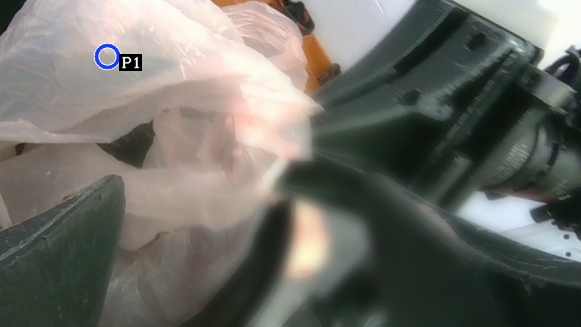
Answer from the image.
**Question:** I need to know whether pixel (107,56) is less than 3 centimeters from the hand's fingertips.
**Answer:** No.

